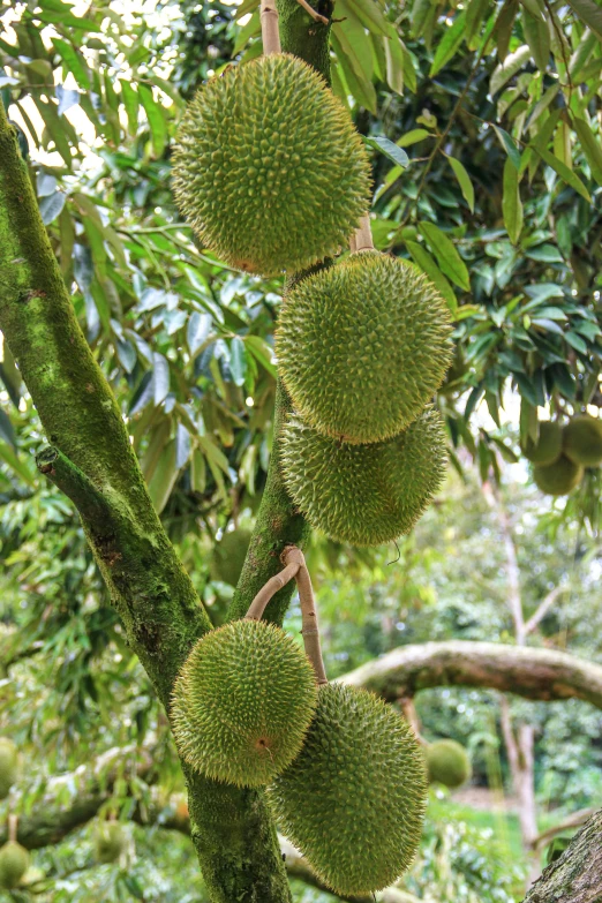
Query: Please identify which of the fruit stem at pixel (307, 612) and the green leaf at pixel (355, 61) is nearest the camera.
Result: The fruit stem
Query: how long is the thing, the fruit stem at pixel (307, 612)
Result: ~13 cm
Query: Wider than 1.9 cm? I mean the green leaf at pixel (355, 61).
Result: Yes
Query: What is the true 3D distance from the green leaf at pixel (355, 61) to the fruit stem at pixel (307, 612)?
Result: ~59 cm
